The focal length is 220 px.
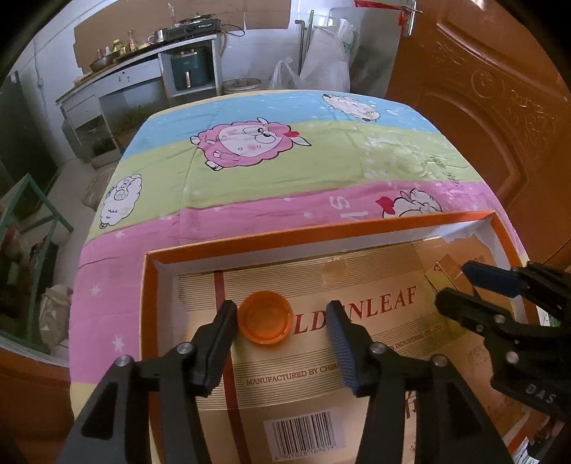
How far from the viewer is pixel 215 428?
3.40 inches

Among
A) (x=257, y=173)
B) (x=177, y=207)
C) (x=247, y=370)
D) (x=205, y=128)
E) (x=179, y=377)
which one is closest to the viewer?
(x=179, y=377)

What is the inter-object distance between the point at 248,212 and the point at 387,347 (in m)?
0.134

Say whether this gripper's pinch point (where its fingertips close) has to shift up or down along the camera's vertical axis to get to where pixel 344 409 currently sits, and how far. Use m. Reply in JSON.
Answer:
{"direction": "down", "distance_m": 0.053}

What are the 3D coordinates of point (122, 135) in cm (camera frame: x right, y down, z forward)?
(-115.2, -81.9, 108.8)

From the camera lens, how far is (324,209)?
17.1cm

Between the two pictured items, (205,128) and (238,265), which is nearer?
(238,265)

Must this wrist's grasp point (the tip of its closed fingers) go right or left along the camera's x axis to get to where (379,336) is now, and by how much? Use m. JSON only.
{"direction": "right", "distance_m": 0.058}

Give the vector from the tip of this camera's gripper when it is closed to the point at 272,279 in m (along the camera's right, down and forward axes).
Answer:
(-0.007, -0.016, 0.005)

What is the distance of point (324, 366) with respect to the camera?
4.28 inches

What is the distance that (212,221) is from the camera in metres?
0.162

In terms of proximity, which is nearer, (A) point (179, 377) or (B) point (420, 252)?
(A) point (179, 377)

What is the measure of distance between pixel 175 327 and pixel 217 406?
0.054 metres

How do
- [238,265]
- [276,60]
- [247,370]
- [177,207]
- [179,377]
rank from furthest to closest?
[276,60] → [177,207] → [238,265] → [247,370] → [179,377]

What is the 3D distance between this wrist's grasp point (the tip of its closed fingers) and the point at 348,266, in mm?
50

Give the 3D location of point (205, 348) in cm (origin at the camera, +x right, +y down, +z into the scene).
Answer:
(-3.1, 4.0, 7.8)

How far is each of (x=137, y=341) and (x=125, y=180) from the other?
7.11 inches

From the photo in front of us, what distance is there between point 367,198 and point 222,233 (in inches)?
4.92

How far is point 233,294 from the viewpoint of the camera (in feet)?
0.428

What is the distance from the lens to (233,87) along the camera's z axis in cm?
119.4

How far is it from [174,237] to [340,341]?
13.6cm

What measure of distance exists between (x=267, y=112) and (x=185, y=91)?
4.216 feet

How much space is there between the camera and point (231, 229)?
0.159 metres

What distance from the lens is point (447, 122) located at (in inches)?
17.73

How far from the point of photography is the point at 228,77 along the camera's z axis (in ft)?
4.170

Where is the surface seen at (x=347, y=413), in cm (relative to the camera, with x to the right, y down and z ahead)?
(3.5, 9.1, 9.3)

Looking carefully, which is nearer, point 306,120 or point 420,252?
point 420,252
